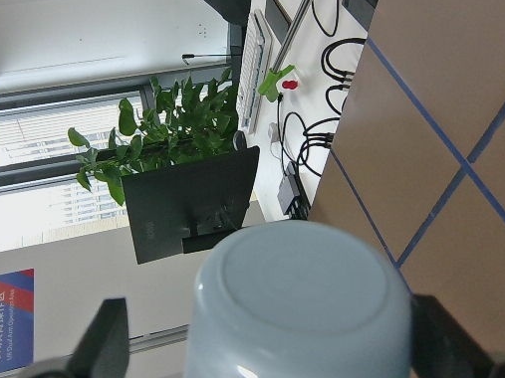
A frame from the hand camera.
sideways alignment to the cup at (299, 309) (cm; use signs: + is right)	+1
